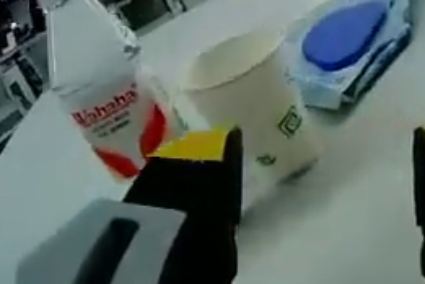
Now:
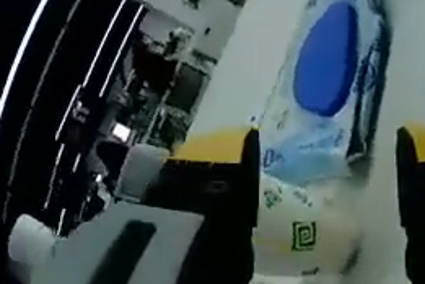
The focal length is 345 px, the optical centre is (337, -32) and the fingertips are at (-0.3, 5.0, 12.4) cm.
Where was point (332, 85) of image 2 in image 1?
[342, 51]
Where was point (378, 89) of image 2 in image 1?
[384, 66]
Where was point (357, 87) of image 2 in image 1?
[369, 57]
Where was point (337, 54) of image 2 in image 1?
[357, 35]
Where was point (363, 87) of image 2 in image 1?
[375, 59]
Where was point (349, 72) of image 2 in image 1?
[363, 48]
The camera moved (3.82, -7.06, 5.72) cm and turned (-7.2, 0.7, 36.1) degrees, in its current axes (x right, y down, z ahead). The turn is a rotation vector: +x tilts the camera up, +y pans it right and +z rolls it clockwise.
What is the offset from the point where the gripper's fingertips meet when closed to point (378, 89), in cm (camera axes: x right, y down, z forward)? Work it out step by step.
Same point in image 1: (384, 66)
Lens distortion: small
Corrected for the turn = (384, 66) rotated by (7.2, -0.7, -36.1) degrees = (414, -21)
Shift in y = -21 - 89 = -110 px
Pixels from centre = -21 - (-32) = 11 px
Depth = (focal length * move down - pixels from centre * move ahead) / shift = (345 * (-7.06) - 11 * 5.72) / (-110) = (-2435.7 - 62.92) / (-110) = -2498.62 / (-110) = 22.7 cm
Right of the camera: about 2.8 cm
Down from the camera: about 8.3 cm
From the fingertips = (right, down, depth) - fingertips = (2.8, 8.3, 22.7) - (-0.3, 5.0, 12.4) = (3.1, 3.3, 10.3) cm
Would the fingertips close on that exact spot? no
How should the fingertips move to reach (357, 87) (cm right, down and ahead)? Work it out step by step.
Same point in image 1: (369, 57)
Lens distortion: small
Corrected for the turn = (369, 57) rotated by (7.2, -0.7, -36.1) degrees = (397, -19)
Shift in y = -19 - 87 = -106 px
Pixels from centre = -19 - (-32) = 13 px
Depth = (focal length * move down - pixels from centre * move ahead) / shift = (345 * (-7.06) - 13 * 5.72) / (-106) = (-2435.7 - 74.36) / (-106) = -2510.06 / (-106) = 23.7 cm
Right of the camera: about 1.4 cm
Down from the camera: about 8.5 cm
From the fingertips = (right, down, depth) - fingertips = (1.4, 8.5, 23.7) - (-0.3, 5.0, 12.4) = (1.7, 3.5, 11.3) cm
Would the fingertips close on that exact spot? no
